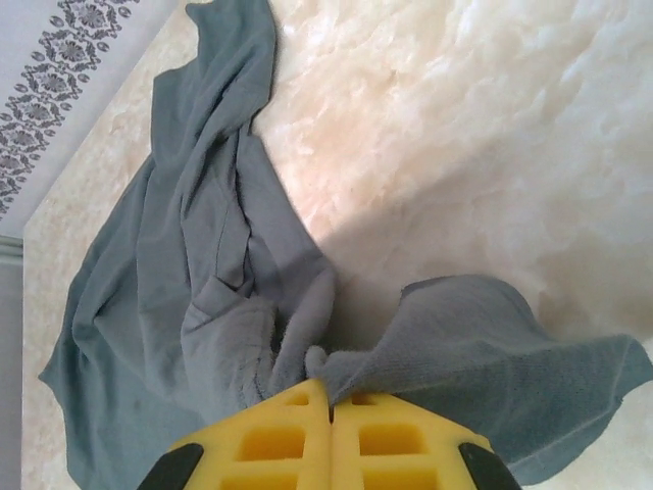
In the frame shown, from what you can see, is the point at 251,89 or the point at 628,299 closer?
the point at 628,299

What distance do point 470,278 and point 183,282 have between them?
278mm

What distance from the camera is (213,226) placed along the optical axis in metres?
0.367

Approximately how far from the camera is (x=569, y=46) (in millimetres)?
216

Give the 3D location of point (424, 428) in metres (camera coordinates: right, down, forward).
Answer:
(0.017, 0.031, 0.068)

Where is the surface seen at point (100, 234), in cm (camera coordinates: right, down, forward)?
(-29.2, -1.9, 51.4)

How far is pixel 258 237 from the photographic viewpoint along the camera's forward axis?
33.8cm

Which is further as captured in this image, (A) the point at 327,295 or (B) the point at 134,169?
(B) the point at 134,169

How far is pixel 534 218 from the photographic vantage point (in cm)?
21.2

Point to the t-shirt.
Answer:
(184, 296)

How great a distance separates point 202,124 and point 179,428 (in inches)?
11.34

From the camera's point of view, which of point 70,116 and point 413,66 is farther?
point 70,116

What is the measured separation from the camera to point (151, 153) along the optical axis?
1.469 ft

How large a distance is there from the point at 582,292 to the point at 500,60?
14.3cm

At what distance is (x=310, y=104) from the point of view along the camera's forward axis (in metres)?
0.332

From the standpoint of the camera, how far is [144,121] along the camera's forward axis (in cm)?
51.7

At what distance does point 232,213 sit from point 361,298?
0.149 meters

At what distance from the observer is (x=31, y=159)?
0.651 meters
